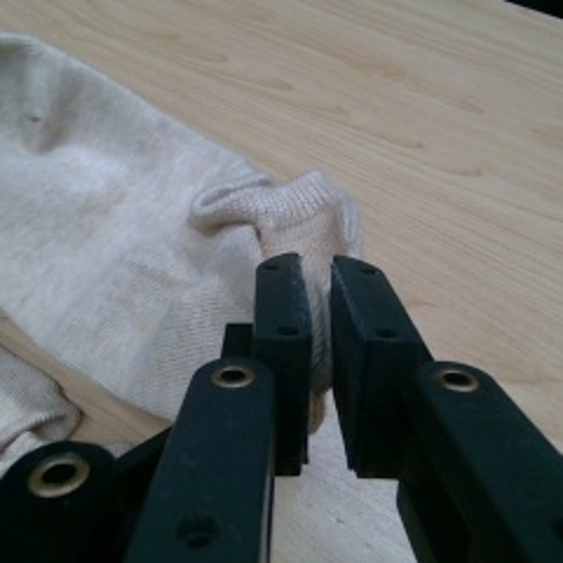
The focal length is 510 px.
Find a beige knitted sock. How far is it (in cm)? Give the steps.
Pixel: (99, 216)
Edge pixels: (45, 348), (157, 110)
Size in the image = √((157 - 45)² + (348 - 110)²) = 263 px
Physical size ≈ 8.0 cm
Distance from the camera = focal length · physical size / size in the image = 510 · 8.0 / 263 = 15.5 cm
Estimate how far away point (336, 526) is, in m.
0.143
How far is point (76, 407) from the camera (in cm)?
16.0
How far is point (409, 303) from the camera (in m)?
0.196
